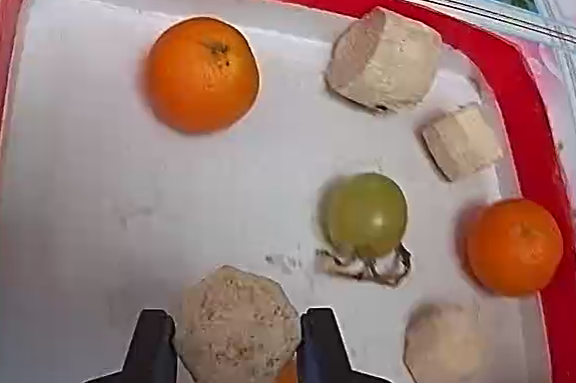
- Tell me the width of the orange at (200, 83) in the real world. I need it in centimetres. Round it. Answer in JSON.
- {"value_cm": 3}
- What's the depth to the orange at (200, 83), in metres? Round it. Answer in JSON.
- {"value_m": 0.18}
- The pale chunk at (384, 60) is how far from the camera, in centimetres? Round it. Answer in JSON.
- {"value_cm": 21}
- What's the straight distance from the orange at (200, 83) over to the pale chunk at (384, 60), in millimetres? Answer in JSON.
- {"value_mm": 69}
